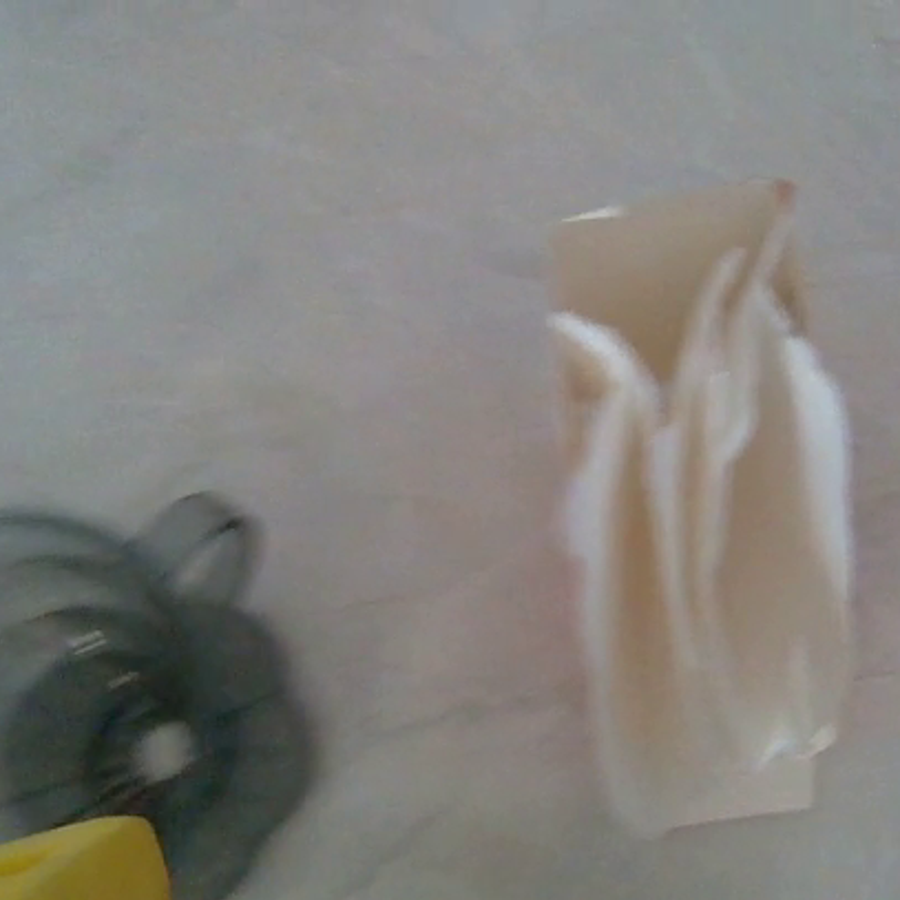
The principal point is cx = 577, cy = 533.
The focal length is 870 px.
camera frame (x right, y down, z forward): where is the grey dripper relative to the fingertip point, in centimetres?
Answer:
-14.0, 0.1, 14.2
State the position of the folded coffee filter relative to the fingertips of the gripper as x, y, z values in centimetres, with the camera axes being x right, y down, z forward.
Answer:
2.4, -4.0, 8.5
